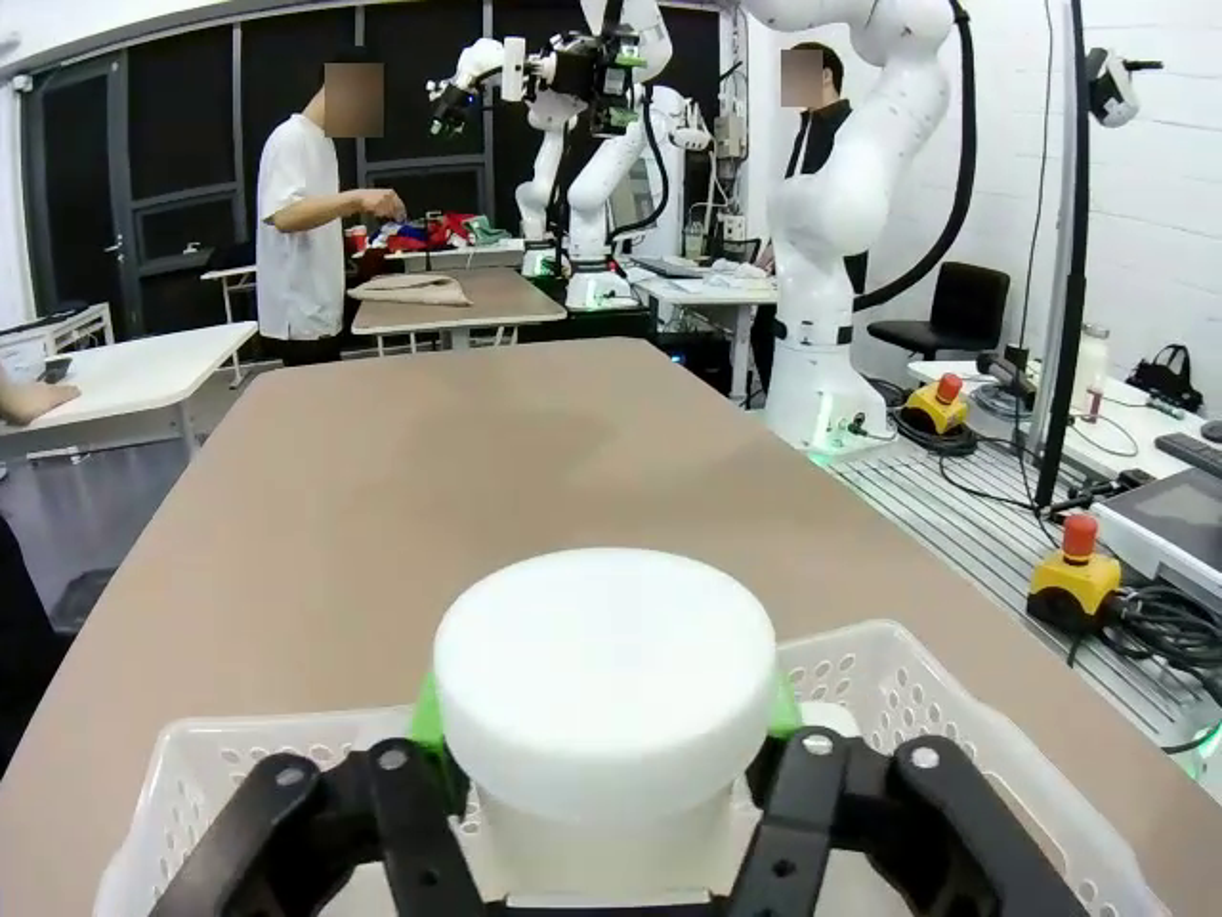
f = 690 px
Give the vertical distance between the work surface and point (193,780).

0.059 m

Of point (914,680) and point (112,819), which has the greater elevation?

point (914,680)

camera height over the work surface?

0.236 m

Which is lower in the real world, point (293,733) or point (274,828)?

point (293,733)

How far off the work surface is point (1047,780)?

0.076 m

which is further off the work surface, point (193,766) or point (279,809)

point (279,809)

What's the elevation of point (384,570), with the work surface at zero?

0.000 m

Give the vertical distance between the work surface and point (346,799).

0.150 m

